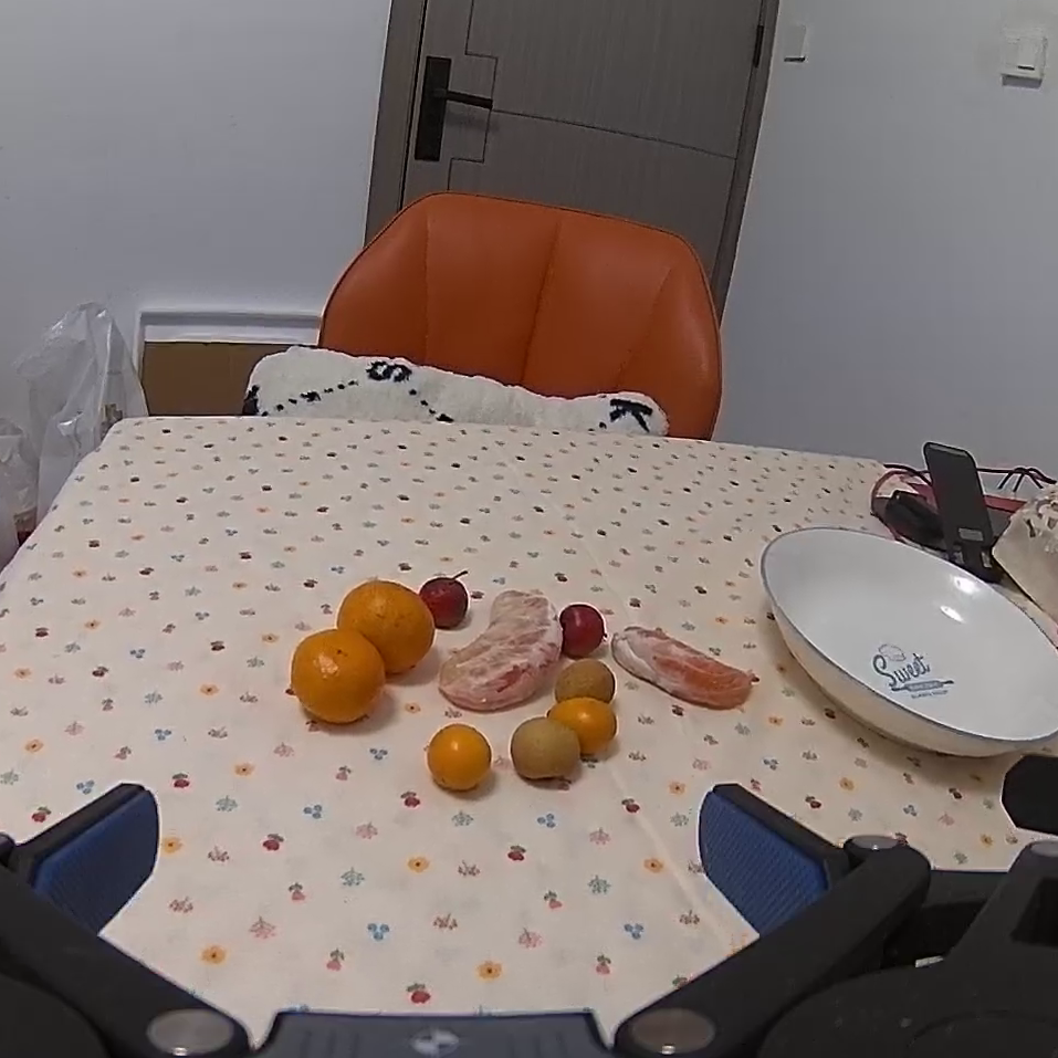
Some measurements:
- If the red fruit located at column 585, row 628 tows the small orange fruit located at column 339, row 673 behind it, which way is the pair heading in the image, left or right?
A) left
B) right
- B
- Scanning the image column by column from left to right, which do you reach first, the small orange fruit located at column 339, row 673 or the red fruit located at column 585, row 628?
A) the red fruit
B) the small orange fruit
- B
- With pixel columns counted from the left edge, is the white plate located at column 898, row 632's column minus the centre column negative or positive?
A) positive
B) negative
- A
